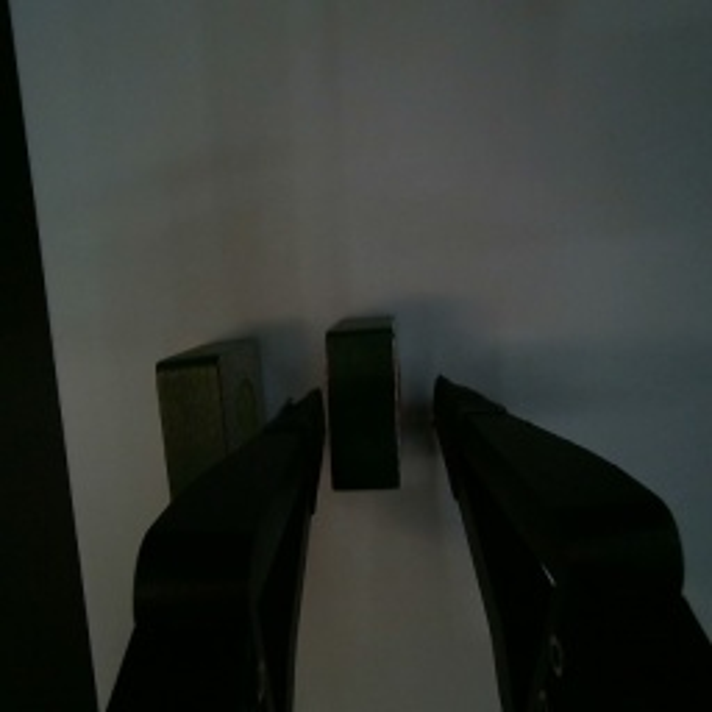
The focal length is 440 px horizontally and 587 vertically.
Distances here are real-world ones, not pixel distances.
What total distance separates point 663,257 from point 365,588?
141mm

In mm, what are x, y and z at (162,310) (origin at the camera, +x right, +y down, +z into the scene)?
(-75, -14, 166)

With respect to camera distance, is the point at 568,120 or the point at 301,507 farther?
the point at 568,120

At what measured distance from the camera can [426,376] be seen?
160 millimetres

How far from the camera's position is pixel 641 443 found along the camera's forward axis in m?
0.156

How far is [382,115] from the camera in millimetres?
152

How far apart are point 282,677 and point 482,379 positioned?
3.89 inches

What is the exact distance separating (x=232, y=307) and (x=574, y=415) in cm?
12.9

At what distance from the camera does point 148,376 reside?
169mm

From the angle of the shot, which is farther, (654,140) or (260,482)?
(654,140)

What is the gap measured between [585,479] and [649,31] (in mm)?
126

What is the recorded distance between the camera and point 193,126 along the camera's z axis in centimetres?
15.8

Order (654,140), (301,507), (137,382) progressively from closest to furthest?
(301,507) < (654,140) < (137,382)

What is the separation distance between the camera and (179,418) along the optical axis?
0.131 metres

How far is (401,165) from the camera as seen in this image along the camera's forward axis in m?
0.153

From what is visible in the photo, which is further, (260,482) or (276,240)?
(276,240)

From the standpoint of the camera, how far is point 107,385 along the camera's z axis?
0.171 meters

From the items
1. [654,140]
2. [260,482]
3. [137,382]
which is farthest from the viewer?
[137,382]

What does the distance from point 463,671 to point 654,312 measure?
12.3cm

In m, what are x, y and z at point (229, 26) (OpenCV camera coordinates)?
(-0.046, -0.088, 0.153)

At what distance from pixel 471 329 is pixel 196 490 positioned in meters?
0.105

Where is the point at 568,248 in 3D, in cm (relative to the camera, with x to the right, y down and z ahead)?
(7.3, -2.8, 15.1)

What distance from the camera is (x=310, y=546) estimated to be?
17.0cm
